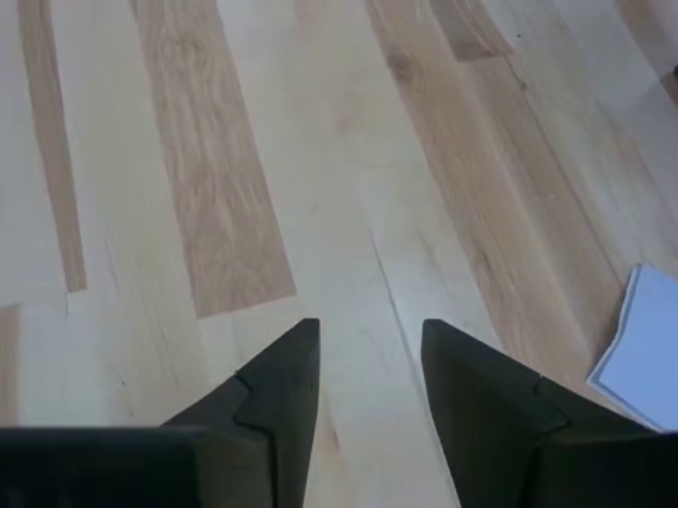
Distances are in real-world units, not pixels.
How distant is pixel 100,134 from pixel 401,88?
Around 16.4 cm.
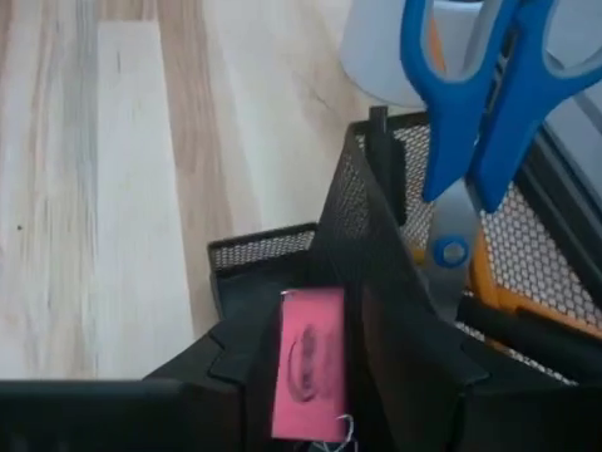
How distant is pixel 121,359 from pixel 95,254?
Around 5.7 cm.
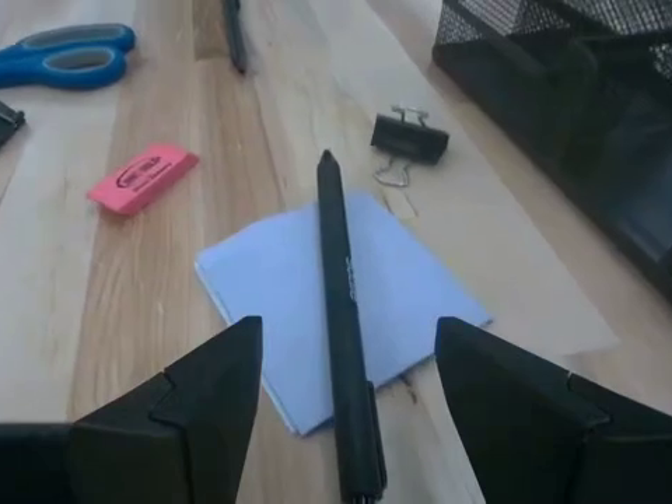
How distant is pixel 433,249 from pixel 539,100?
Around 8.5 cm.
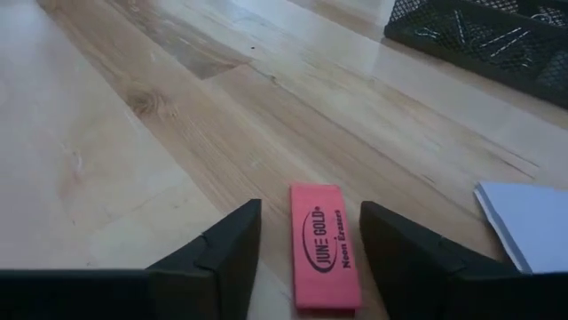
How distant is pixel 326,68 from pixel 26,180?
Around 13.5 cm.
